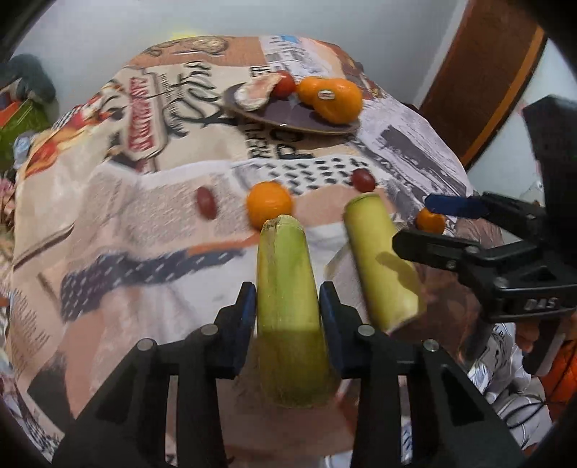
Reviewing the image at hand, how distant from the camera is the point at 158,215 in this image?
16.2 centimetres

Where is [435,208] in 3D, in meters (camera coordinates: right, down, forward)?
(0.129, -0.021, 0.165)

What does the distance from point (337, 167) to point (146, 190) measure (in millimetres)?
193

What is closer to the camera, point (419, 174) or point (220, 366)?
point (220, 366)

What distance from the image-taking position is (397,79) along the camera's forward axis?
57.41 inches

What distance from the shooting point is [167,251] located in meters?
0.146

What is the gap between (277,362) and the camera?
8.8cm

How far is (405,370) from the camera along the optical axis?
0.201 feet

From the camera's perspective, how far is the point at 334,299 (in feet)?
0.331

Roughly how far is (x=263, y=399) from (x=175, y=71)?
51.0cm

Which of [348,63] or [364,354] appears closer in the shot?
[364,354]

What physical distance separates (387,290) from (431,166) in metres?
0.266

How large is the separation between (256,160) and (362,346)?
19.2 centimetres

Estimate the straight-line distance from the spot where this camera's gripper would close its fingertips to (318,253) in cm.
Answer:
4.4

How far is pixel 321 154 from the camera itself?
0.769ft

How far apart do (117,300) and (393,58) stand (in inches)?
82.89

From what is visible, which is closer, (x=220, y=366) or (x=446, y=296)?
(x=220, y=366)

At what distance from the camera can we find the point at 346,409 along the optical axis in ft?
0.337

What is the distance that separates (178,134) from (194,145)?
0.113 feet

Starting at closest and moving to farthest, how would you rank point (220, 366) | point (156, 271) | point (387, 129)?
1. point (220, 366)
2. point (156, 271)
3. point (387, 129)

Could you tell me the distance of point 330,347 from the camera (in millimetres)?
81

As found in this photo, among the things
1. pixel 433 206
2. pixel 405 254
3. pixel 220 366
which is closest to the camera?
pixel 220 366

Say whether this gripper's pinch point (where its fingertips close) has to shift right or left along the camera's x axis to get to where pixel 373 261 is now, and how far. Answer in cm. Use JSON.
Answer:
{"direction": "right", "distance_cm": 5.7}

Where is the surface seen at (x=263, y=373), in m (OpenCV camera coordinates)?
(-0.012, 0.067, 0.088)

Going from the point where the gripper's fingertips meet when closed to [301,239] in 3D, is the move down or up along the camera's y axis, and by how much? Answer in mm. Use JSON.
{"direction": "up", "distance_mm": 30}

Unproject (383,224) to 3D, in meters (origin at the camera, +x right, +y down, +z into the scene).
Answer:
(0.070, -0.006, 0.154)

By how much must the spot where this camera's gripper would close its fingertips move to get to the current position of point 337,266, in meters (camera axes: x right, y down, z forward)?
(0.035, -0.010, 0.027)
